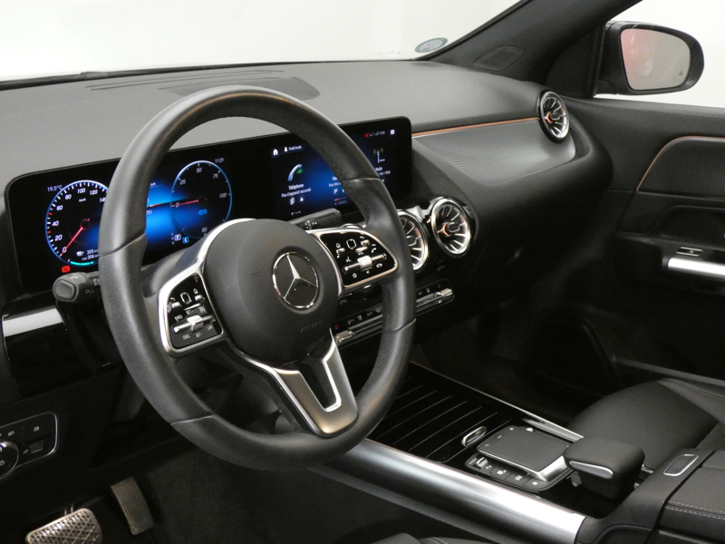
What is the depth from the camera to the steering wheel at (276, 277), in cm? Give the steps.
Edge pixels: (257, 87), (257, 470)
True span parallel to the image plane ≈ 37.4 cm
Span in pixels = 470 - 87 = 383 px
Focal length ≈ 900 px
Distance = focal length · true span / span in pixels = 900 · 37.4 / 383 = 87.9 cm
